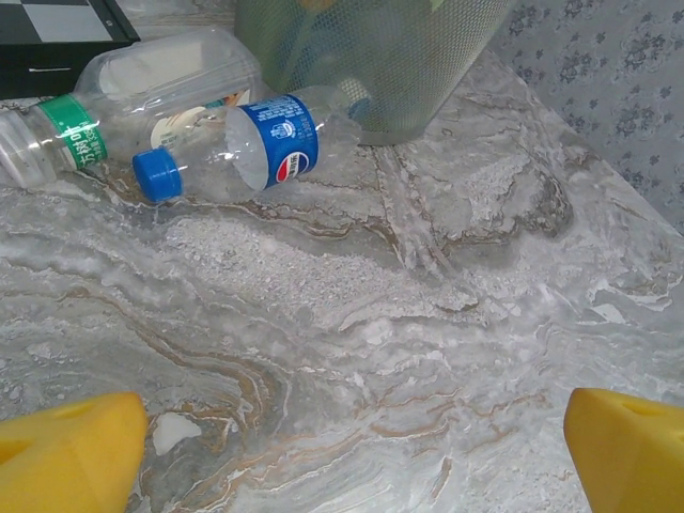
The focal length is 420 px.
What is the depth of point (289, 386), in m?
0.236
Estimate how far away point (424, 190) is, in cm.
37.5
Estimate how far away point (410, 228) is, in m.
0.342
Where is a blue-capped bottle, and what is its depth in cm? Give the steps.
Location: (233, 152)
Edge pixels: (136, 174), (358, 125)
Span in pixels = sqrt((358 - 136)^2 + (174 - 125)^2) = 227 px
Real span: about 15.2 cm
Depth = focal length * real span / span in pixels = 420 * 15.2 / 227 = 28.1 cm
